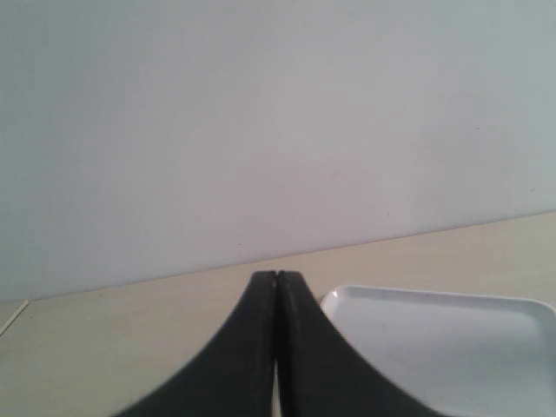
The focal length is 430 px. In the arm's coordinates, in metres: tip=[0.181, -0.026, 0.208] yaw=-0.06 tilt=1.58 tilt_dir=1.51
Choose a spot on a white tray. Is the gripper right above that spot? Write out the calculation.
White tray: pixel (472, 355)
Spot straight below the gripper: below the picture
Offset right in the picture ≈ 0.157 m
Offset up in the picture ≈ 0.252 m
Picture right, in the arm's axes = (cos(yaw), sin(yaw)) = (cos(-0.06), sin(-0.06)) = (0.998, -0.060)
Picture up, in the arm's axes = (-sin(yaw), cos(yaw)) = (0.060, 0.998)
Move = offset right · picture right + offset up · picture up = 0.157 · (0.998, -0.060) + 0.252 · (0.060, 0.998) = (0.172, 0.242) m
Goal = tip + move = (0.181, -0.026) + (0.172, 0.242) = (0.353, 0.216) m
Distance to move = √(0.172² + 0.242²) = 0.297 m
Lined up (within 0.02 m)? 0.297 ≥ 0.02, so no
